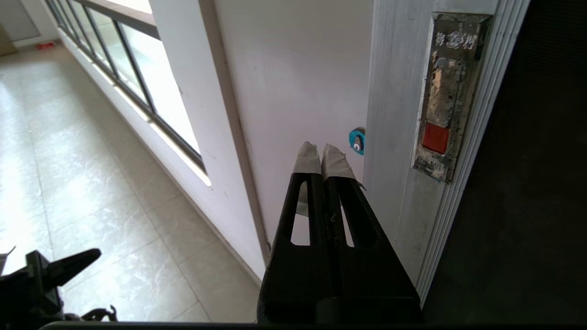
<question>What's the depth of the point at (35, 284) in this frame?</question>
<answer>About 17.9 inches.</answer>
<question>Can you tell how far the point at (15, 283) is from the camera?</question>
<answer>About 17.7 inches.</answer>
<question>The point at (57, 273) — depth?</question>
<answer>About 18.9 inches.</answer>
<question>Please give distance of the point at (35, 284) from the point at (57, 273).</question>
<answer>About 1.2 inches.</answer>
